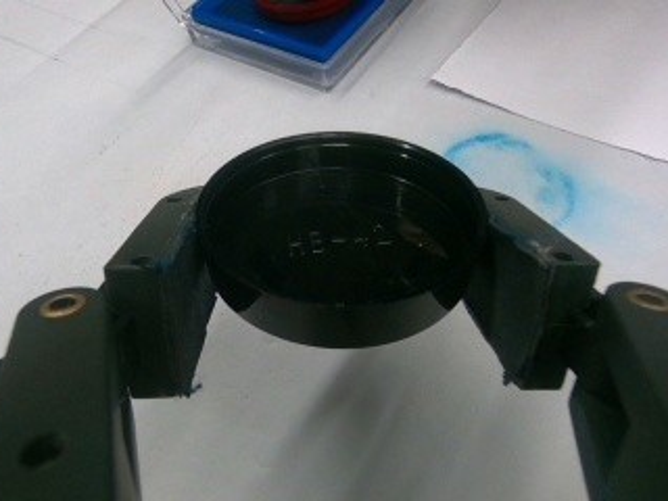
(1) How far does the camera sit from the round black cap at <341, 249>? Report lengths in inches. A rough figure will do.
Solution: approximately 4 in
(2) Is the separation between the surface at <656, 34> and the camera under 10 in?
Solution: yes
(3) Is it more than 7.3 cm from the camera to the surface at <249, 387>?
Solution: yes
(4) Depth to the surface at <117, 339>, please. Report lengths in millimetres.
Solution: approximately 71 mm
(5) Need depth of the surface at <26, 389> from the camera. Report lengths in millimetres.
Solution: approximately 56 mm
